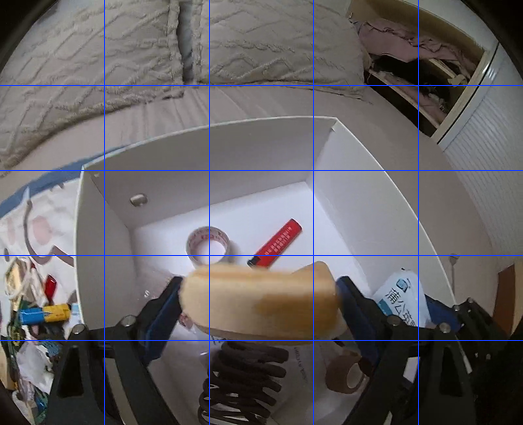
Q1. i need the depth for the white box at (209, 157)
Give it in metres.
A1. 0.177 meters from the camera.

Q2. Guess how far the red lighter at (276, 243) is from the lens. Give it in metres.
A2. Its depth is about 0.220 meters.

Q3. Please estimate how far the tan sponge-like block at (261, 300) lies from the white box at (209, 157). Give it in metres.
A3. Estimated: 0.141 meters.

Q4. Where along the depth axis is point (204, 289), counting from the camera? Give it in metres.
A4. It's roughly 0.091 meters from the lens.

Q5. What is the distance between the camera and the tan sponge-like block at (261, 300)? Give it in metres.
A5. Approximately 0.088 meters.

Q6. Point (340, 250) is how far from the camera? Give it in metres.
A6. 0.243 meters.

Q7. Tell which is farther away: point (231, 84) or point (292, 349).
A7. Point (231, 84) is deeper.

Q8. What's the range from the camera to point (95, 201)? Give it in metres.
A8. I'd say 0.126 meters.

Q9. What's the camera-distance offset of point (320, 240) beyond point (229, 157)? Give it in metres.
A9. It's 0.057 meters farther away.

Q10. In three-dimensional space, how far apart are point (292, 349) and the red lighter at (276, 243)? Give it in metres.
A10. About 0.115 meters.

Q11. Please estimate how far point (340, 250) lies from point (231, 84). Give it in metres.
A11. Looks like 0.497 meters.

